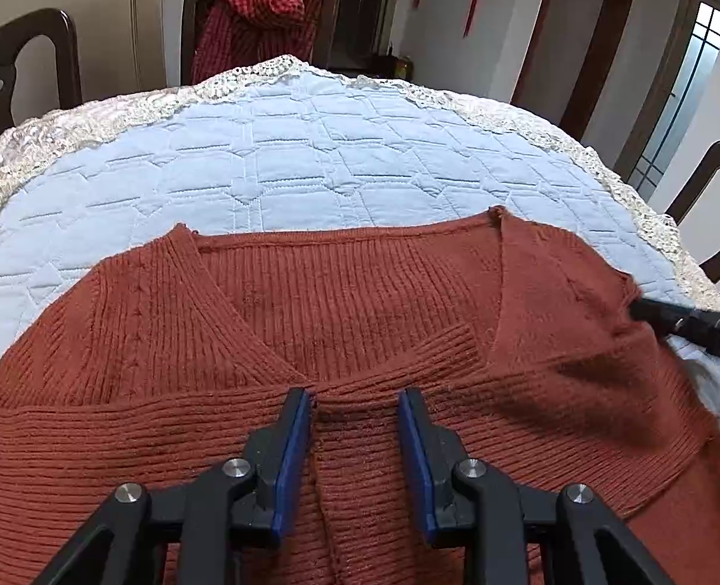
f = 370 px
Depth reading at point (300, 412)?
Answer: 103mm
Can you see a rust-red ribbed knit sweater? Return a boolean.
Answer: True
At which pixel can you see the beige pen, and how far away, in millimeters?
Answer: Not found
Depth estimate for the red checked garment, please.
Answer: 595mm
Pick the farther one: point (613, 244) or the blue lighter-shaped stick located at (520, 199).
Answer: Not visible
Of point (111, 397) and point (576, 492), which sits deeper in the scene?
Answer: Point (111, 397)
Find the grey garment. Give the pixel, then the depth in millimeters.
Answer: Not found
